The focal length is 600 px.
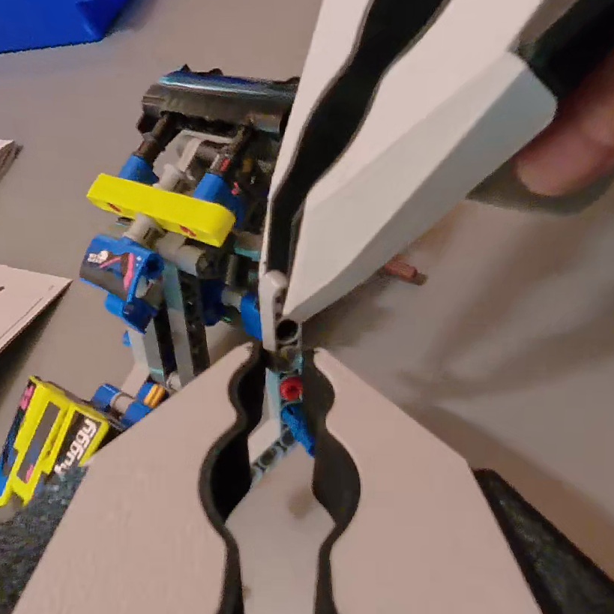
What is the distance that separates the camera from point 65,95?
0.377 m

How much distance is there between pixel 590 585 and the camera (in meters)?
0.073

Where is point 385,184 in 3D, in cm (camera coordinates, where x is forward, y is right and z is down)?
(11.4, 1.3, -2.0)

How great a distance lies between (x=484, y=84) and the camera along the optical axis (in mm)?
101

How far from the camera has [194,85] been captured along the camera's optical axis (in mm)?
188

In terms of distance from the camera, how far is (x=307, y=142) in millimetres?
134

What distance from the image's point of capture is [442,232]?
0.223 meters

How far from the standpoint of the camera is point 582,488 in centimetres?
15.7

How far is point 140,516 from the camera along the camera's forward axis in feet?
0.267

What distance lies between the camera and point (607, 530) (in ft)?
0.488
